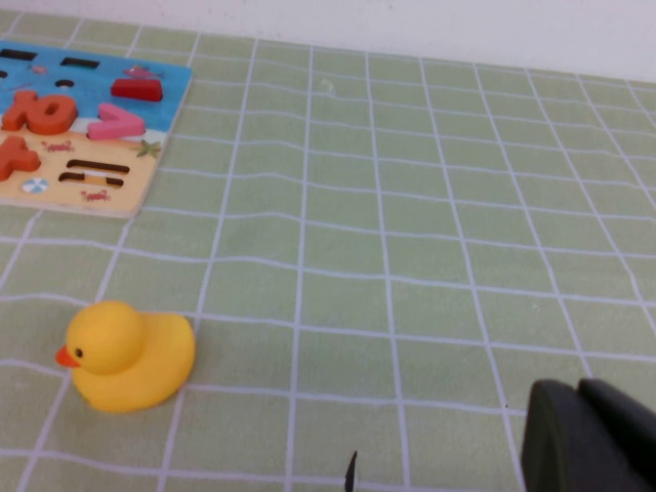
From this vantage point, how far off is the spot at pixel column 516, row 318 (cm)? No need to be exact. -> 37 cm
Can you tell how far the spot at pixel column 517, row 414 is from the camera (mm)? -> 320 mm
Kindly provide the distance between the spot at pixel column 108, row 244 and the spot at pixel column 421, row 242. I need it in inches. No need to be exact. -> 8 in
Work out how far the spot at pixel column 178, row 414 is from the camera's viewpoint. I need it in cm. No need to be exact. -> 29 cm
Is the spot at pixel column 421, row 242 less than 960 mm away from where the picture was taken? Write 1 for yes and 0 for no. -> 1
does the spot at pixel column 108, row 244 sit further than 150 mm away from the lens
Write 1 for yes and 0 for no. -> 1
